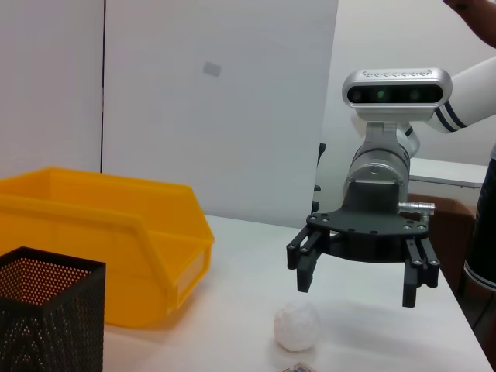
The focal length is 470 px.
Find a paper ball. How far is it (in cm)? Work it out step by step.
Pixel: (297, 325)
Endpoints: (296, 301), (296, 352)
Apparent span = 352 - 301 = 51 px
True span: about 5.4 cm
Depth = focal length * true span / apparent span = 470 * 5.4 / 51 = 49.8 cm
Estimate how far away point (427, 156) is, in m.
2.475
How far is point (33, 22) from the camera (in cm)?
65.2
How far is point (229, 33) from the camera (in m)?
0.815
